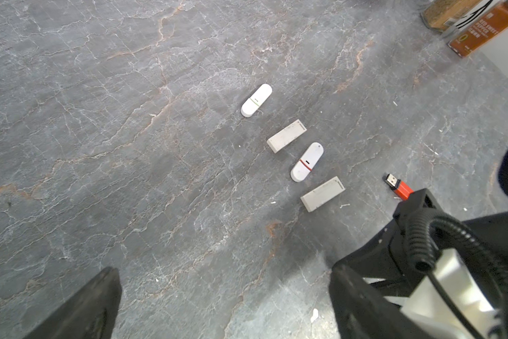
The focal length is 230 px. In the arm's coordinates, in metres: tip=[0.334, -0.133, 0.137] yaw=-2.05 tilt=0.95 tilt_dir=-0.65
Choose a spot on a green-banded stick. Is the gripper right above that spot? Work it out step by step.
Green-banded stick: at (255, 99)
Where the gripper would land: (191, 272)
Offset right in the image ≈ 0.072 m
Offset up in the image ≈ 0.187 m
Image right, in the arm's axes = (cos(yaw), sin(yaw)) = (cos(-2.05), sin(-2.05)) = (-0.461, -0.887)
Image up, in the arm's axes = (-sin(yaw), cos(yaw)) = (0.887, -0.461)
Move = offset right * image right + offset up * image up = 0.072 * (-0.461, -0.887) + 0.187 * (0.887, -0.461) = (0.133, -0.150) m
Target = tip + move = (0.334, -0.133) + (0.133, -0.150) = (0.467, -0.283) m
Distance to move = sqrt(0.133^2 + (-0.150)^2) = 0.200 m
Lined up (within 0.02 m)? 0.200 >= 0.02, so no
